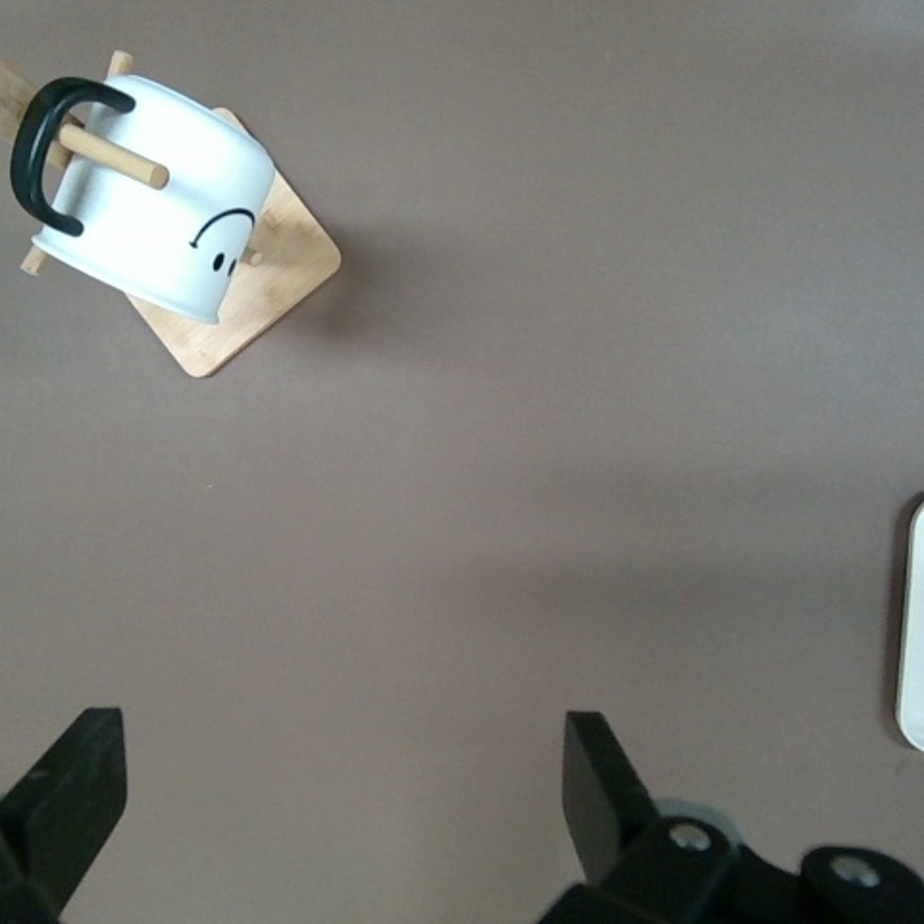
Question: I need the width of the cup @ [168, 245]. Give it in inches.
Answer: Around 4.2 in.

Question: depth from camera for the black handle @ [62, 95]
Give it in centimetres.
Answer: Around 29.2 cm.

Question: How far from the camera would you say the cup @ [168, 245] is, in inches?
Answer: Around 13.1 in.

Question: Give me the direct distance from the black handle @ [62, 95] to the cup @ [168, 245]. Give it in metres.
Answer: Around 0.070 m.

